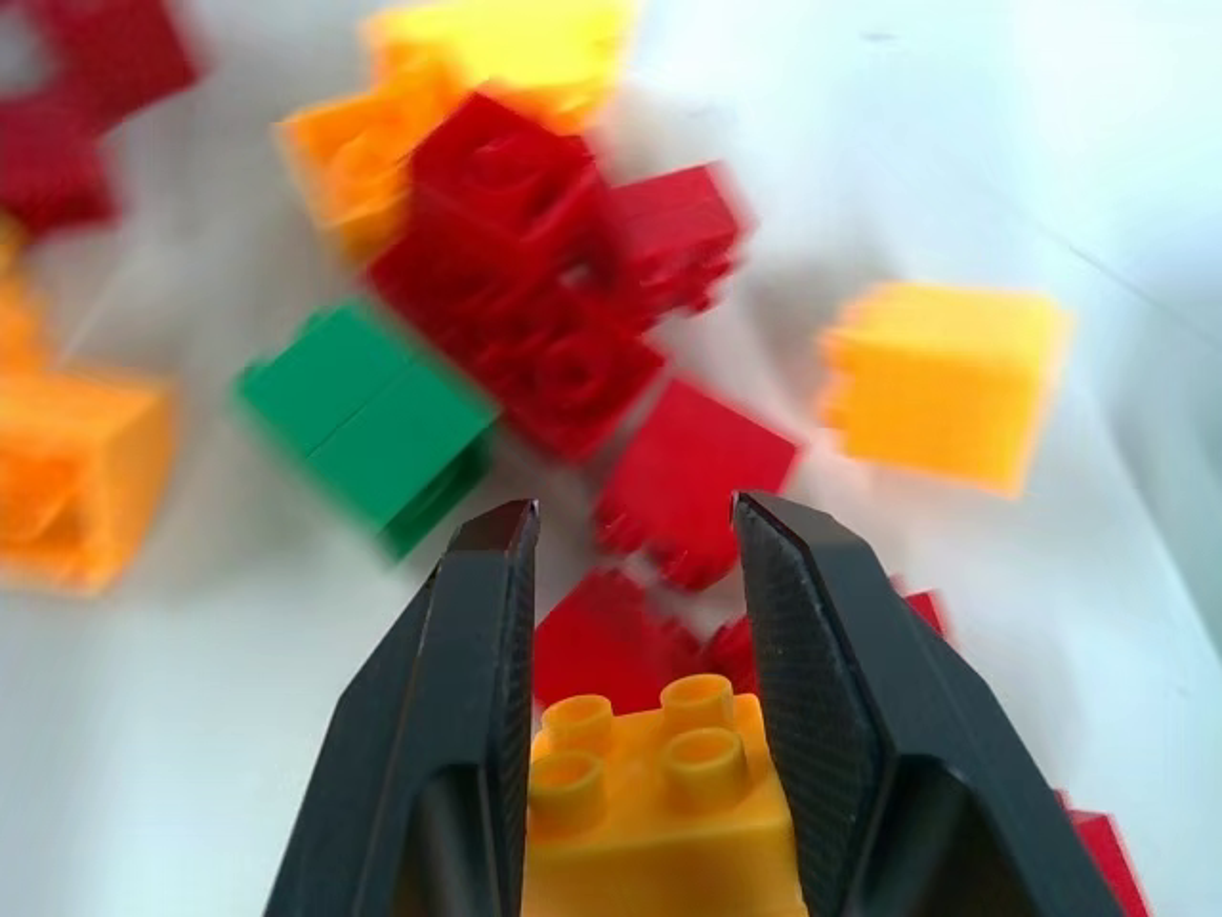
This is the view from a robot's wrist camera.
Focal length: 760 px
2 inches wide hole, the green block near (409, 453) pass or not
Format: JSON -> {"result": true}
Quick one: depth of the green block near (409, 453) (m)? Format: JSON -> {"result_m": 0.135}
